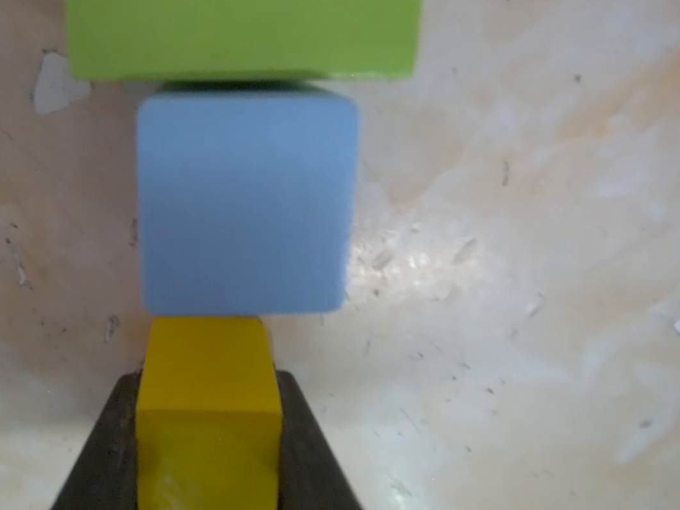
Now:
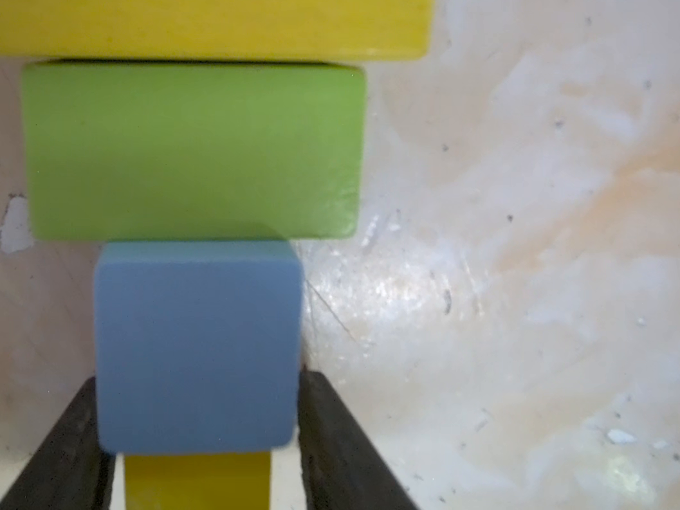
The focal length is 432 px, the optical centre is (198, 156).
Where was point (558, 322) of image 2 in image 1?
[625, 198]
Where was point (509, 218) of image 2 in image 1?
[577, 79]
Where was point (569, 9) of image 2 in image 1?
out of view
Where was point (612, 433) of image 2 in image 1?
[678, 323]
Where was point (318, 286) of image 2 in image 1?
[367, 154]
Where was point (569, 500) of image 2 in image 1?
[628, 396]
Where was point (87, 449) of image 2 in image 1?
on the gripper
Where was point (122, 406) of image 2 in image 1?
moved
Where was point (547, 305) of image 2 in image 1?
[614, 178]
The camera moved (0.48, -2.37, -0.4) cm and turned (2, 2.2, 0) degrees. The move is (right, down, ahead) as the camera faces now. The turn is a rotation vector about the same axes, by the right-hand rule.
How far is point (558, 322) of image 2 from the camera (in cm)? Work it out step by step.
Same point in image 1: (625, 198)
Lens distortion: small, but non-square pixels can throw off triangulation
Depth ~ 9.7 cm
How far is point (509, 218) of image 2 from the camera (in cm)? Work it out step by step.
Same point in image 1: (577, 79)
Lens distortion: small
Corrected for the turn = (577, 79) rotated by (-2, -2.2, 0) degrees = (547, 97)
Disparity in y = 97 - 218 = -121 px
Pixels from centre = 97 - 156 = -59 px
Depth = (focal length * move down - pixels from centre * move ahead) / disparity = (432 * (-2.37) - (-59) * (-0.4)) / (-121) = (-1023.84 - 23.6) / (-121) = -1047.44 / (-121) = 8.7 cm
